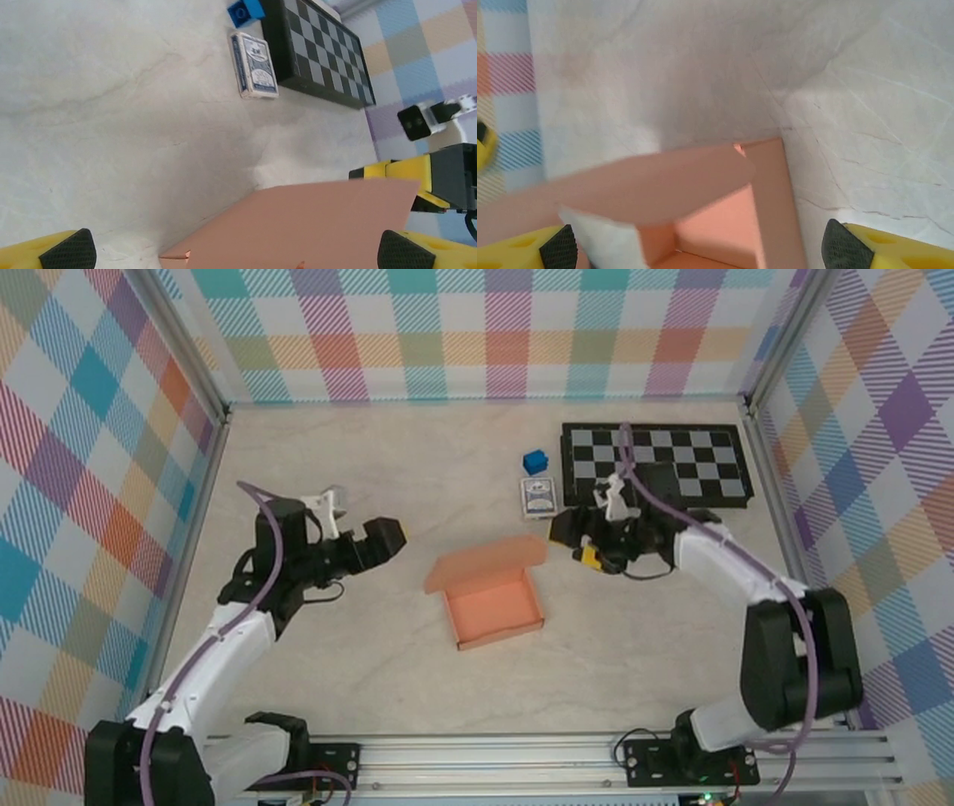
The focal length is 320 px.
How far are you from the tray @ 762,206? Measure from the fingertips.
10.1 centimetres
